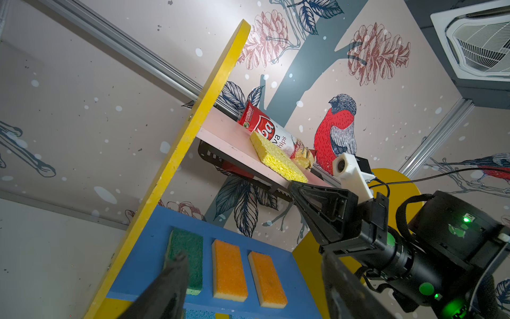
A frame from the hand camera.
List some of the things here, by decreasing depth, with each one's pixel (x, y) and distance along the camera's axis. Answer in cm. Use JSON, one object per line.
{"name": "red chips bag", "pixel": [253, 118], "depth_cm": 43.7}
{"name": "orange sponge", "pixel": [271, 293], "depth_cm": 40.5}
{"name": "green sponge", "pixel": [180, 240], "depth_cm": 37.6}
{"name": "orange sponge", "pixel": [229, 282], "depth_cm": 36.3}

